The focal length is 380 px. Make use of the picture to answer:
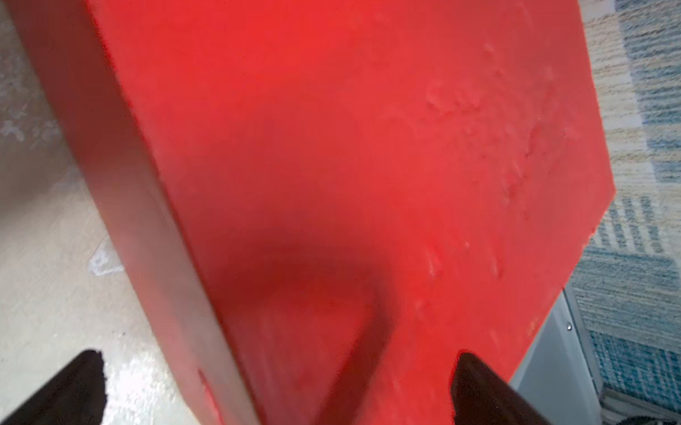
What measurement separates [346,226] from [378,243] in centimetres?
1.3

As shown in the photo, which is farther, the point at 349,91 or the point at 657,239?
the point at 657,239

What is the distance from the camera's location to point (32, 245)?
0.461ft

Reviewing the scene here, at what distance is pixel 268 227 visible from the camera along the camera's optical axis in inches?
3.44

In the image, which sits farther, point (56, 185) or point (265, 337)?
point (56, 185)

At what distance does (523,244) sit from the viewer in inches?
6.64

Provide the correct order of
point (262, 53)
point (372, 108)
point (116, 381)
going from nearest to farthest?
point (262, 53)
point (372, 108)
point (116, 381)

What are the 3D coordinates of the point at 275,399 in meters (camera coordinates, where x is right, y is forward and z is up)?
(-0.016, 0.092, -0.040)

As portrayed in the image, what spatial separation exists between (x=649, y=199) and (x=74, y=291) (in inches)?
19.29

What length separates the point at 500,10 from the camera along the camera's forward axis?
0.509ft

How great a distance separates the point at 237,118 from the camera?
0.079 m

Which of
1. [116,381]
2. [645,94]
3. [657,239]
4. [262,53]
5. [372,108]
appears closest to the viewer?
[262,53]

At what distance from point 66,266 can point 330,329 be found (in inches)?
4.86

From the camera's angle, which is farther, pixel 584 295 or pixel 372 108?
pixel 584 295

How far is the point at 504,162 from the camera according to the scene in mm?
158

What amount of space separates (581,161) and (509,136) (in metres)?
0.072

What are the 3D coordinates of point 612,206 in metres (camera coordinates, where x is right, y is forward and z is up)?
(0.277, 0.444, 0.011)

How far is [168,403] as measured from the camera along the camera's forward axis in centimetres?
18.5

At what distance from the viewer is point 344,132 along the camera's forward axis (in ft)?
0.331

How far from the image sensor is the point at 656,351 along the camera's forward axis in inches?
20.52

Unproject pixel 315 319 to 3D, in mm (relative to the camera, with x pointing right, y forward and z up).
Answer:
(-7, 99, -24)

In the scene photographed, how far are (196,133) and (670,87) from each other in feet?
1.378

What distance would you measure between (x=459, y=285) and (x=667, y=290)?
443 millimetres
